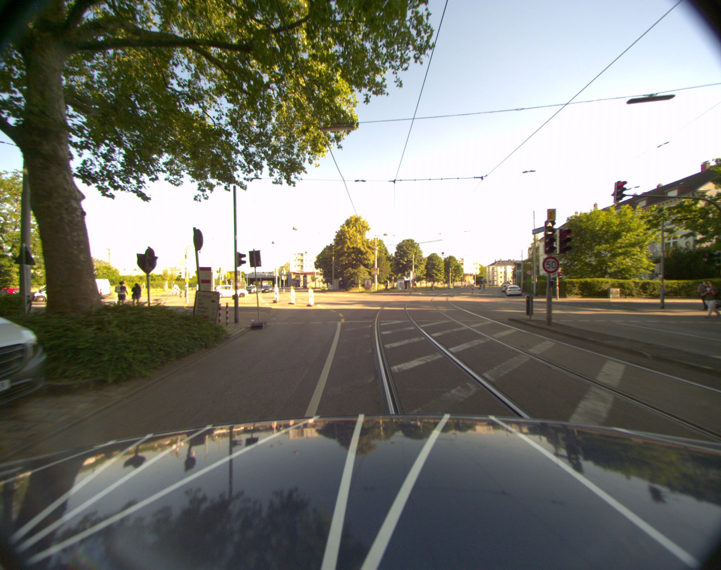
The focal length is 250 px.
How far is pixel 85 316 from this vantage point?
16.1 feet

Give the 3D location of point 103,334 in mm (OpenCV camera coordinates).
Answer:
(-4678, 836, 4582)

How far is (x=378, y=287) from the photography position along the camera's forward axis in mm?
46769

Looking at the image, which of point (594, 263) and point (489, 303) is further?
point (594, 263)

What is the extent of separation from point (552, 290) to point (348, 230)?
3239 cm

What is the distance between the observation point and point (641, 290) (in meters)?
25.7

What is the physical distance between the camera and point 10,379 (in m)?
2.99

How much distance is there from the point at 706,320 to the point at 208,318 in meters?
19.7

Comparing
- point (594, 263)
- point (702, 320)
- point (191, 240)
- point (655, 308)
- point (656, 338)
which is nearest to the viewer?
point (191, 240)

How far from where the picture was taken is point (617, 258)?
85.1 feet

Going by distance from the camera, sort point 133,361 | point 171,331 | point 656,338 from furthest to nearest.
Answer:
point 656,338
point 171,331
point 133,361

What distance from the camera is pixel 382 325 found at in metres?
9.82

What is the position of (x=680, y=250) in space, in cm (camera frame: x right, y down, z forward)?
(3765, -437, 2991)

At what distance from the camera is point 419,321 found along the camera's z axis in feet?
35.1

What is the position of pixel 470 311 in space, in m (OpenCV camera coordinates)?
(6.14, 1.33, 14.36)

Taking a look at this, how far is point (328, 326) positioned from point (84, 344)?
22.1 feet

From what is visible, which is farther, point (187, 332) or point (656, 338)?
point (656, 338)

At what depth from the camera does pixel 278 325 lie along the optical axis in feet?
35.6

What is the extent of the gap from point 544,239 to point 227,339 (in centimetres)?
7869

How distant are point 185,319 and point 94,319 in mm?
1628

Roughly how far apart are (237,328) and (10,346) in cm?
693

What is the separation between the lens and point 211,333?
6754 millimetres

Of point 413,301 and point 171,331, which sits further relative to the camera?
point 413,301
